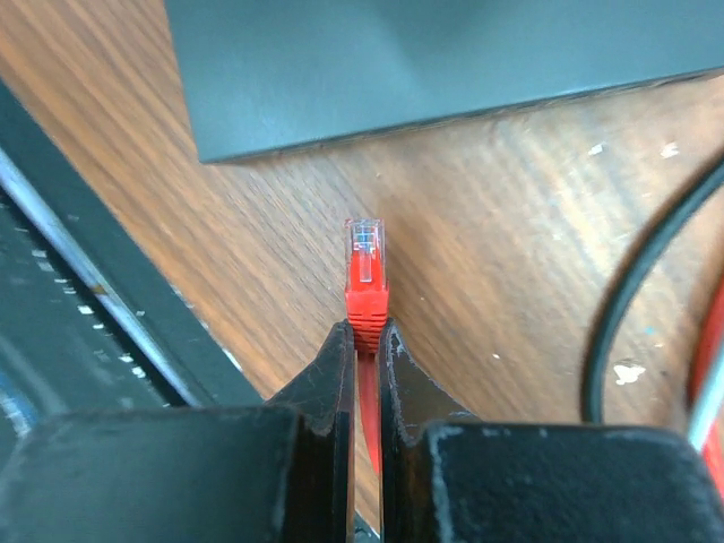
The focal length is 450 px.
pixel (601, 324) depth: 155 millimetres
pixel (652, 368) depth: 157 millimetres
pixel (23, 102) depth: 172 millimetres
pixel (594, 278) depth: 154 millimetres
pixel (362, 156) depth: 156 millimetres
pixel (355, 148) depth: 156 millimetres
